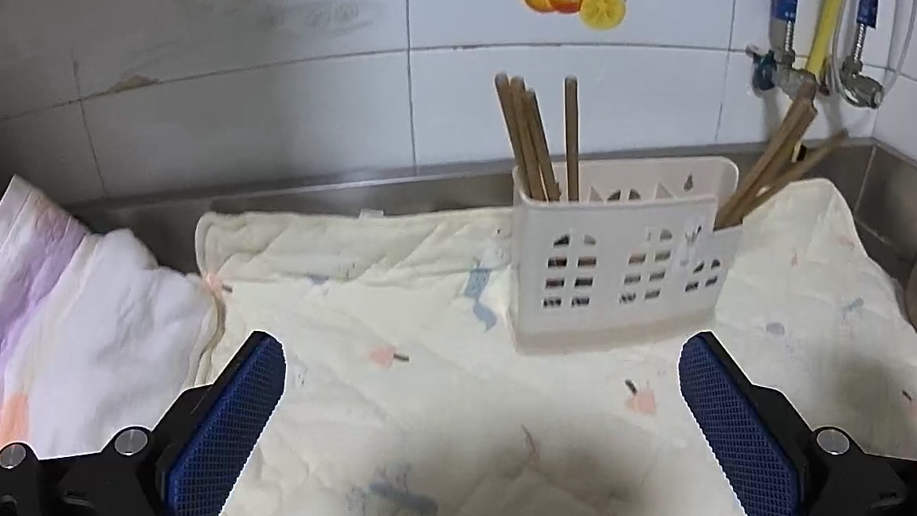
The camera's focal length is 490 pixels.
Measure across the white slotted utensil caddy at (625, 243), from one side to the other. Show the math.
True span ≈ 15.2 cm
Edges: (623, 159), (628, 339)
Span in the image = √((628 - 623)² + (339 - 159)²) = 180 px
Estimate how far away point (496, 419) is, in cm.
33.3
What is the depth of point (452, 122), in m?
0.445
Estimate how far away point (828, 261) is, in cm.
48.8
